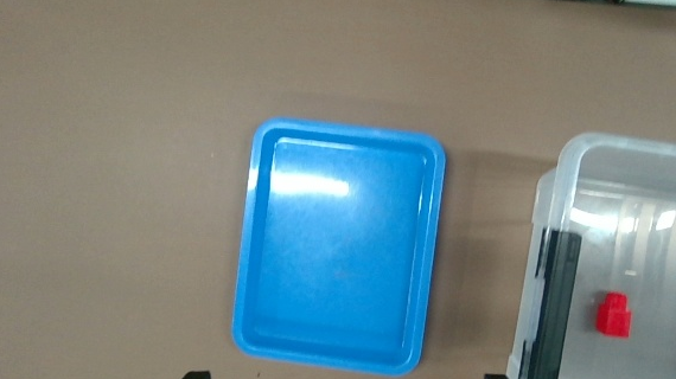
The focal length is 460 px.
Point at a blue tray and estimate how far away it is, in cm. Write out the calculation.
Location: (344, 198)
Edges: (322, 365), (352, 127)
Span in pixels = √((352 - 322)² + (365 - 127)²) = 240 px
Actual span ≈ 32.9 cm
Depth = focal length × actual span / span in pixels = 460 × 32.9 / 240 = 63.1 cm
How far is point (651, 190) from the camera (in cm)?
63.1
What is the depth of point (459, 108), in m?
0.64
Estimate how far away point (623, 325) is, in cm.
60.3
